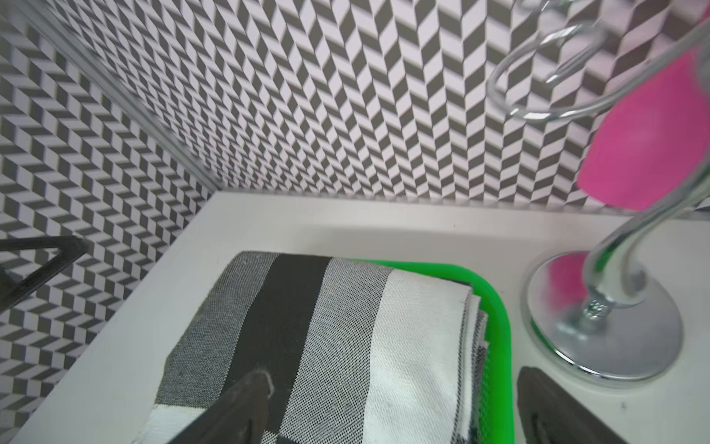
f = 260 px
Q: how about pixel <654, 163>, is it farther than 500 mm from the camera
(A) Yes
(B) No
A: (B) No
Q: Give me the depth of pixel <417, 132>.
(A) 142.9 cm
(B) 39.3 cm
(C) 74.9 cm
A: (B) 39.3 cm
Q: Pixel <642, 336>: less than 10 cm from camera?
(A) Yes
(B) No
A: (B) No
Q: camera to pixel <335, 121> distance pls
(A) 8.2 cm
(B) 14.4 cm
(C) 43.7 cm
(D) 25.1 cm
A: (C) 43.7 cm
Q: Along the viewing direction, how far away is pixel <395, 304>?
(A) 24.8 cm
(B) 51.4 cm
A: (A) 24.8 cm
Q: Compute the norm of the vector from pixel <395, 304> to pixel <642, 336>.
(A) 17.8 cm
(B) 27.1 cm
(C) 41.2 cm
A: (B) 27.1 cm
